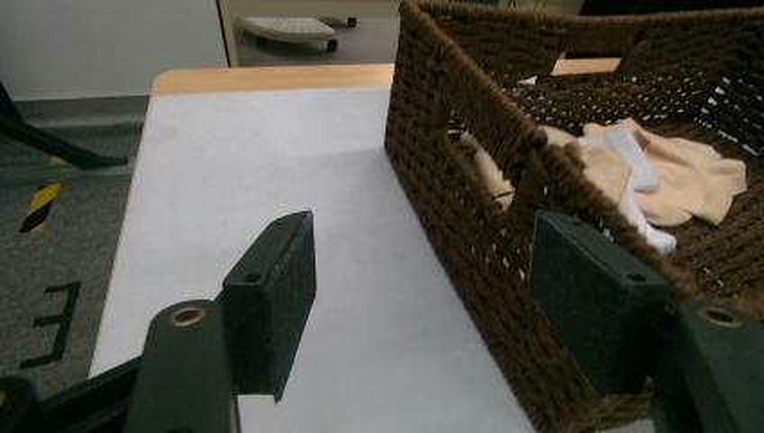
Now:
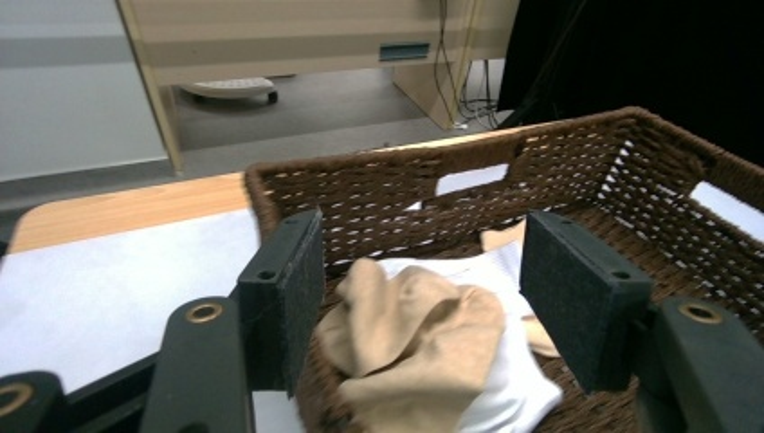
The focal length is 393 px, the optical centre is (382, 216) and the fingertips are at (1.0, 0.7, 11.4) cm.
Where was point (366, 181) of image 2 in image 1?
[497, 40]
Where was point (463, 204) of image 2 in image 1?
[575, 88]
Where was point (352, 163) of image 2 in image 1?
[490, 15]
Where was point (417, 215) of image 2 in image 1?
[532, 89]
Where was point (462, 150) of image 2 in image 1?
[588, 24]
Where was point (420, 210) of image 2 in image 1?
[535, 85]
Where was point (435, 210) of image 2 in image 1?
[549, 88]
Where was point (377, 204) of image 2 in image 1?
[499, 70]
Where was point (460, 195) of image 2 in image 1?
[574, 78]
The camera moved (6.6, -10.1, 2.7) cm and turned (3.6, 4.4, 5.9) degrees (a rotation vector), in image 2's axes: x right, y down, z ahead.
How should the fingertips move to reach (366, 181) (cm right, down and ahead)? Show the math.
Match in image 1: (497, 40)
Lens distortion: small
Corrected for the turn = (497, 40) rotated by (-3.6, -4.4, -5.9) degrees = (446, 63)
Parallax in y = 63 - 181 = -118 px
Pixels from centre = 63 - 216 = -153 px
Depth = (focal length * move down - pixels from centre * move ahead) / parallax = (393 * (-10.1) - (-153) * 2.7) / (-118) = (-3969.3 - (-413.1)) / (-118) = -3556.2 / (-118) = 30.1 cm
Right of the camera = (x - centre x) * depth / focal length = (366 - 382) * 30.1 / 393 = -1.2 cm
Down from the camera = (y - centre y) * depth / focal length = (181 - 216) * 30.1 / 393 = -2.7 cm
From the fingertips = (right, down, depth) - fingertips = (-1.2, -2.7, 30.1) - (1.0, 0.7, 11.4) = (-2.2, -3.4, 18.7) cm
Between the fingers? no
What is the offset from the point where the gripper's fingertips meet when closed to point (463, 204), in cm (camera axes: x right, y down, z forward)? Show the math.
Match in image 1: (575, 88)
Lens distortion: small
Corrected for the turn = (575, 88) rotated by (-3.6, -4.4, -5.9) degrees = (524, 102)
Parallax in y = 102 - 204 = -102 px
Pixels from centre = 102 - 216 = -114 px
Depth = (focal length * move down - pixels from centre * move ahead) / parallax = (393 * (-10.1) - (-114) * 2.7) / (-102) = (-3969.3 - (-307.8)) / (-102) = -3661.5 / (-102) = 35.9 cm
Right of the camera = (x - centre x) * depth / focal length = (463 - 382) * 35.9 / 393 = 7.4 cm
Down from the camera = (y - centre y) * depth / focal length = (204 - 216) * 35.9 / 393 = -1.1 cm
From the fingertips = (right, down, depth) - fingertips = (7.4, -1.1, 35.9) - (1.0, 0.7, 11.4) = (6.4, -1.8, 24.5) cm
Between the fingers? no
